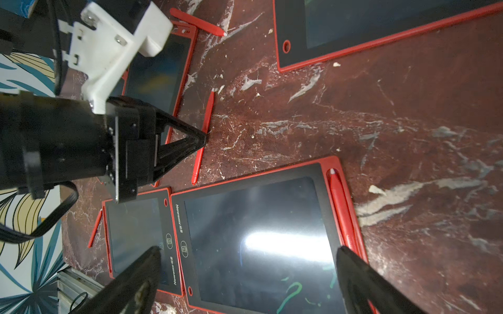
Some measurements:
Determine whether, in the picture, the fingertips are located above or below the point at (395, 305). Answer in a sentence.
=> The fingertips appear above the point at (395, 305) in the picture.
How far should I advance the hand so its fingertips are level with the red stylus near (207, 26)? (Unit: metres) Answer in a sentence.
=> Along where the gripper points, the separation between its tips and the red stylus near (207, 26) is 0.197 metres.
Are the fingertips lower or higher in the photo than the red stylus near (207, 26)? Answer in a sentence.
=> The fingertips are lower in the photo.
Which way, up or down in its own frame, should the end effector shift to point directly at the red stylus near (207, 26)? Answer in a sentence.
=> For pointing at the red stylus near (207, 26), the required vertical shift in the end effector's frame is up.
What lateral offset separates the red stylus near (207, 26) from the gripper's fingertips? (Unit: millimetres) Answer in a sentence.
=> I need to move sideways to line up with the red stylus near (207, 26), and the move is 51 millimetres to the left.
